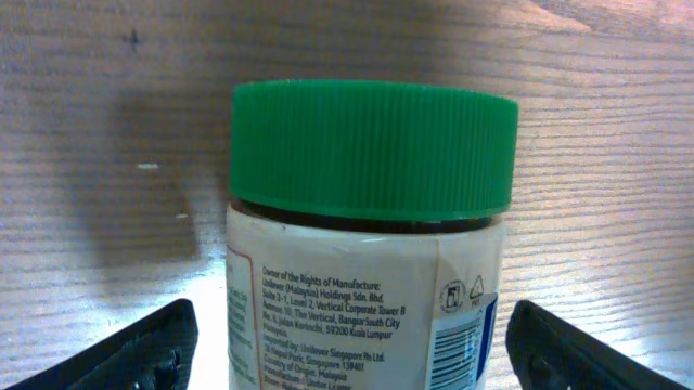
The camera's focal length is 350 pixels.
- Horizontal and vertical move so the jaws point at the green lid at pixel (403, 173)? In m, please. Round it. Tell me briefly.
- Shift it 0.01 m to the right and 0.05 m up.
